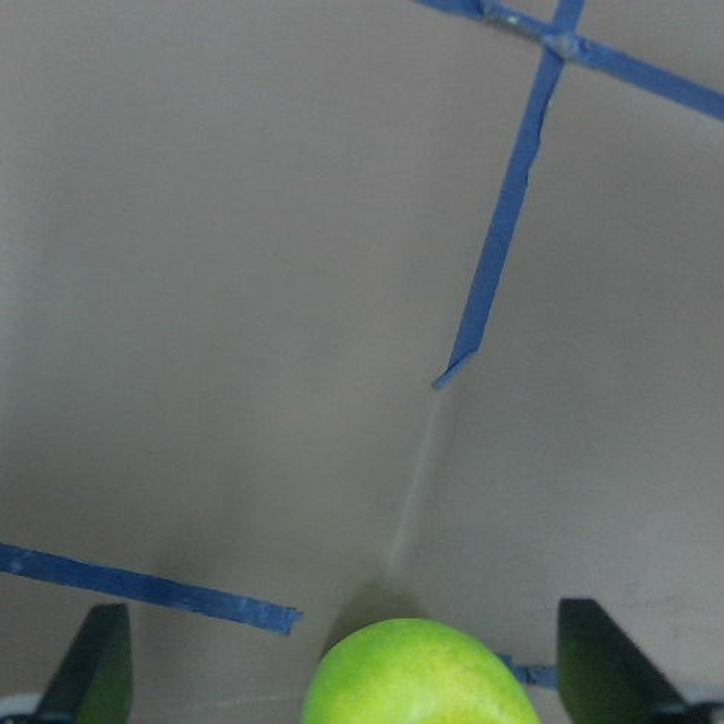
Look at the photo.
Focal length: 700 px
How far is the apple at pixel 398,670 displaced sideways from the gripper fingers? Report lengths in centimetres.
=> 2.2 centimetres right.
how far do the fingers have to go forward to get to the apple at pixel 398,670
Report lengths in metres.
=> Approx. 0.050 metres.
